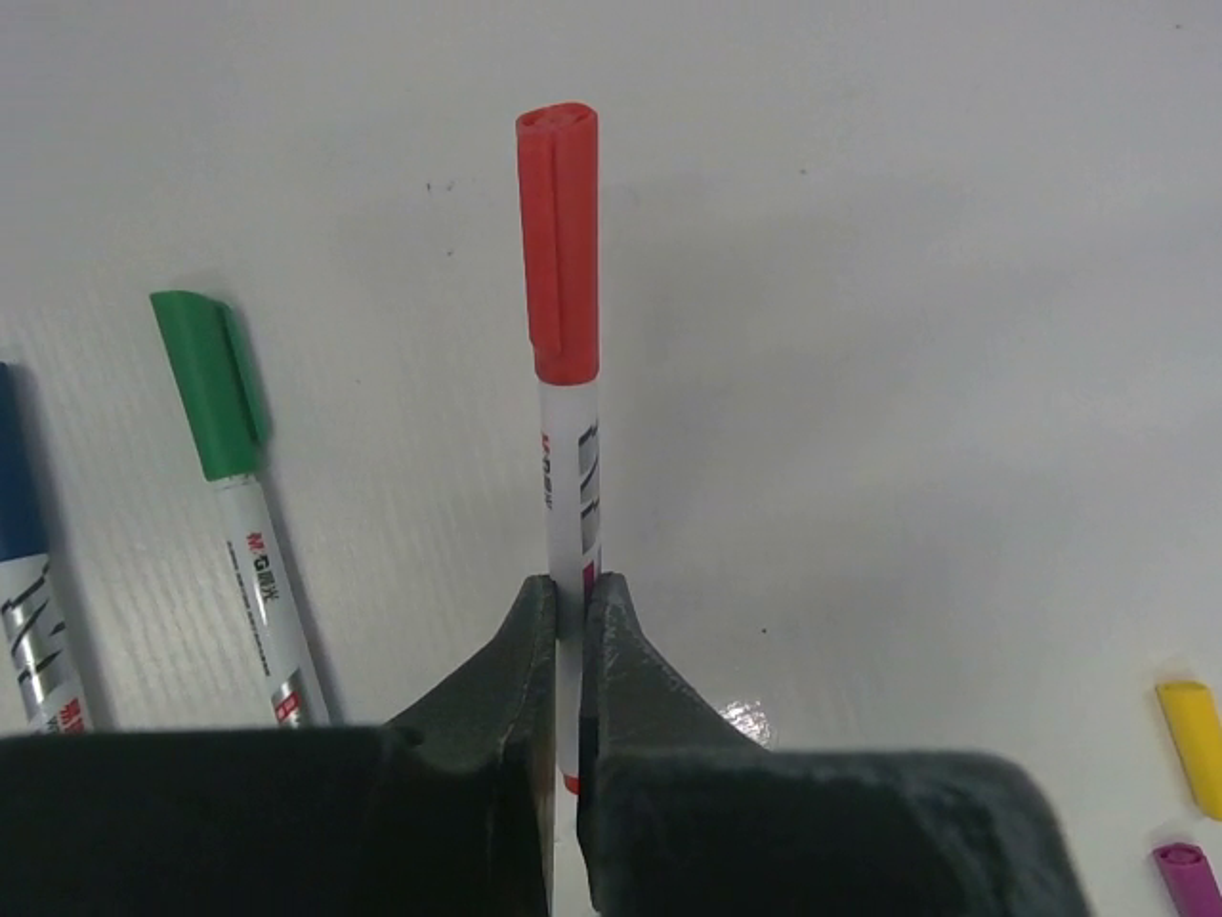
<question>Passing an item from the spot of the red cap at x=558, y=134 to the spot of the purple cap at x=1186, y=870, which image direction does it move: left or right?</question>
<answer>Right</answer>
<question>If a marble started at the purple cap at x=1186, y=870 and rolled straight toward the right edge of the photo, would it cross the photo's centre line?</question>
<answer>No</answer>
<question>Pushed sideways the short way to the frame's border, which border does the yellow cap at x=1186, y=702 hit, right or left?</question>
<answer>Right</answer>
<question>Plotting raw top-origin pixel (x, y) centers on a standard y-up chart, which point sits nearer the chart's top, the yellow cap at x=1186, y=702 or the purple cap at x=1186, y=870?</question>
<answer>The purple cap</answer>
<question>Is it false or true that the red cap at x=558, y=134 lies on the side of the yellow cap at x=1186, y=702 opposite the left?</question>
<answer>False</answer>
